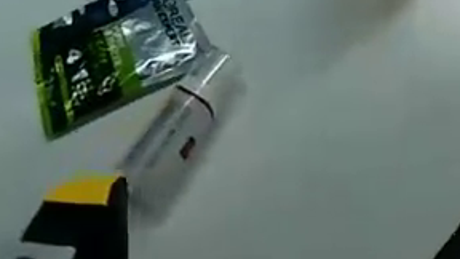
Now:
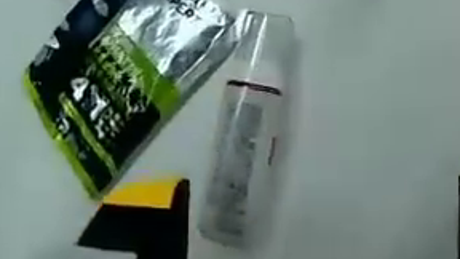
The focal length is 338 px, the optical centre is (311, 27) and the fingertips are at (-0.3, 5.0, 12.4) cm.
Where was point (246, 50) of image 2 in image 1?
[201, 73]
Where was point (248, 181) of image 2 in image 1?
[159, 156]
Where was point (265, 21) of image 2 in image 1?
[223, 60]
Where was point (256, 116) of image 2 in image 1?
[186, 115]
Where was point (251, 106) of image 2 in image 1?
[188, 108]
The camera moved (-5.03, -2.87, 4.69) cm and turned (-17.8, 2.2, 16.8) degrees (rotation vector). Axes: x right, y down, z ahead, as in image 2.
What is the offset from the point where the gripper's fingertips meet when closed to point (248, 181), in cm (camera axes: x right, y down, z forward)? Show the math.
Match in image 1: (159, 156)
Lens distortion: too large to triangulate
Depth ≈ 14.7 cm
Right of the camera ≈ -3.0 cm
Down from the camera ≈ 7.3 cm
From the fingertips = (right, down, depth) − fingertips = (-3.0, 7.3, 14.7) − (-0.3, 5.0, 12.4) = (-2.7, 2.3, 2.3) cm
Is that point where the fingertips would close? no
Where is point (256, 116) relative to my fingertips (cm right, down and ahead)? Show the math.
Match in image 1: (186, 115)
Lens distortion: too large to triangulate
Depth ≈ 15.9 cm
Right of the camera ≈ -2.7 cm
Down from the camera ≈ 4.3 cm
From the fingertips = (right, down, depth) − fingertips = (-2.7, 4.3, 15.9) − (-0.3, 5.0, 12.4) = (-2.4, -0.7, 3.5) cm
Is that point where the fingertips would close? no
